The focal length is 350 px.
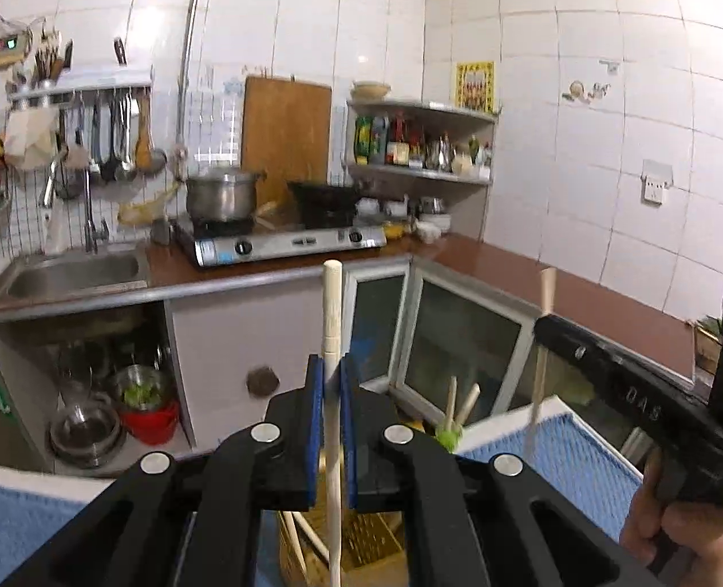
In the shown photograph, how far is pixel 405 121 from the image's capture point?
1.531m

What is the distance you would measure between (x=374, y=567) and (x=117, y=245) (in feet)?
4.433

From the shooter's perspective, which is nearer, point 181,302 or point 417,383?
point 181,302

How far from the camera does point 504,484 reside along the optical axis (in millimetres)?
60

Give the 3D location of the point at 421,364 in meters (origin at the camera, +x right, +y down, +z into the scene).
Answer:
(0.254, 0.298, 1.448)

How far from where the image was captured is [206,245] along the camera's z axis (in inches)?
36.69

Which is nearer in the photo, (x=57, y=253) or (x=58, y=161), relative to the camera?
(x=58, y=161)

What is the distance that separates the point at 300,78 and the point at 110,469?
69.80 inches

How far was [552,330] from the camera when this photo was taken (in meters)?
0.183

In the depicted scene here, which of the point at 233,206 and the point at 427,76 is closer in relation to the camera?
the point at 233,206

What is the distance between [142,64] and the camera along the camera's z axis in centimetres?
95.0

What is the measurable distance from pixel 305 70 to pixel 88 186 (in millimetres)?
1074

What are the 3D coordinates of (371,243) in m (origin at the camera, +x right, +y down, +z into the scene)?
(0.039, -0.185, 1.302)

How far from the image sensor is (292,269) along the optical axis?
1.053 metres

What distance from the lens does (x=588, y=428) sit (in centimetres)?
50.1

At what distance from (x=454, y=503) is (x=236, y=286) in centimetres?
95.8

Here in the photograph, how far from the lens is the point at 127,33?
0.852 m
